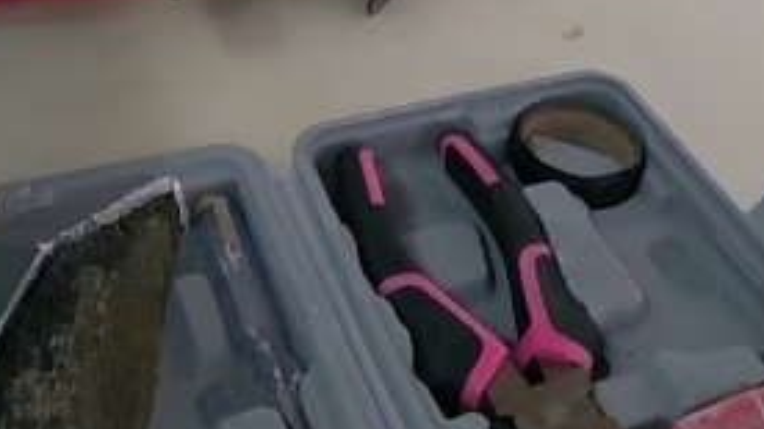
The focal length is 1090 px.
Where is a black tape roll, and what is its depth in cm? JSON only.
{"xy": [577, 120], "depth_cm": 35.0}
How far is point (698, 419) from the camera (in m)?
0.260
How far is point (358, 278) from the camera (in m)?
0.288
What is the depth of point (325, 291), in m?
0.283
